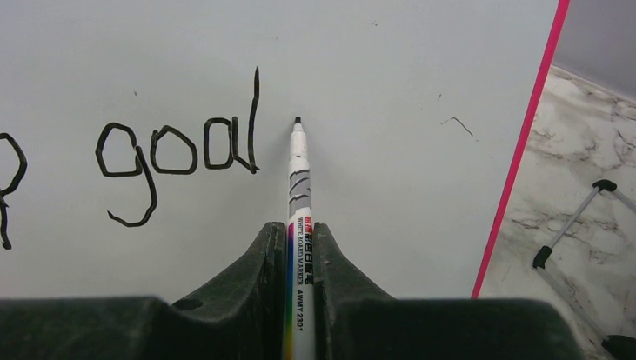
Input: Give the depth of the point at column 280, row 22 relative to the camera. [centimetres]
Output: 17.0 centimetres
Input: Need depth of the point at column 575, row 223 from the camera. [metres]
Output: 0.417 metres
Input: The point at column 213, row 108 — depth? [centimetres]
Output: 18.4 centimetres
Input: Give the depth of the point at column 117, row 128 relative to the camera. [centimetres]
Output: 18.1 centimetres
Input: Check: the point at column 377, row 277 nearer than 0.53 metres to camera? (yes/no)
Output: yes
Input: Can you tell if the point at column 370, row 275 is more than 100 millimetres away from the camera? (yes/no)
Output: yes
